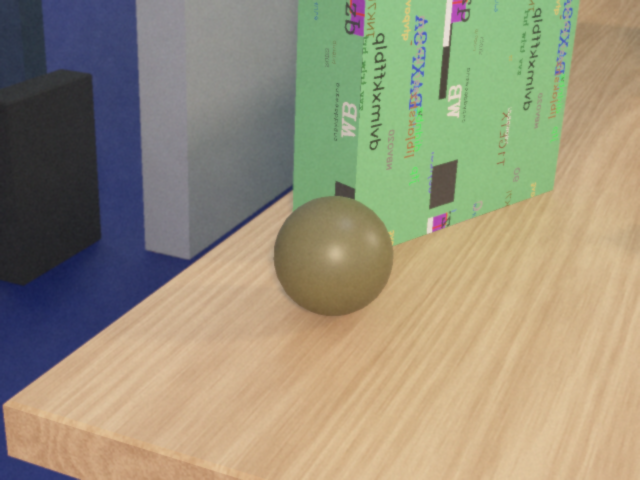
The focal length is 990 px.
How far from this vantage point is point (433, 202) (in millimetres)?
599

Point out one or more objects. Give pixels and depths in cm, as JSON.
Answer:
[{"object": "ball", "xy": [333, 255], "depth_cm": 46.9}]

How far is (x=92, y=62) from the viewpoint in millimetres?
4036

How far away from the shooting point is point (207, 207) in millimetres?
2361

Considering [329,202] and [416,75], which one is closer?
[329,202]

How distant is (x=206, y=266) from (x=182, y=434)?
161mm

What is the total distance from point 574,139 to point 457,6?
27.6cm

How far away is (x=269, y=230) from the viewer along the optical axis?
23.76 inches

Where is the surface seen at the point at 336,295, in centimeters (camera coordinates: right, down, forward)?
(0.8, 2.7, 47.6)

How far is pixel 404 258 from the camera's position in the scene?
573 millimetres

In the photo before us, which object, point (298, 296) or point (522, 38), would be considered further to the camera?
point (522, 38)

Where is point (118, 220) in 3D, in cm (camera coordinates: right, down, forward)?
(-51.7, -5.0, 253.7)

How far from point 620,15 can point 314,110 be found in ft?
2.864

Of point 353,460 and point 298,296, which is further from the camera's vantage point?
point 298,296

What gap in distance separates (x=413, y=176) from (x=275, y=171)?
211.9 cm

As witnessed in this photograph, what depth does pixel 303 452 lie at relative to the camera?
398mm

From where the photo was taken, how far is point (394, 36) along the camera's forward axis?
530mm

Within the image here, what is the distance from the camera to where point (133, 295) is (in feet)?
7.076
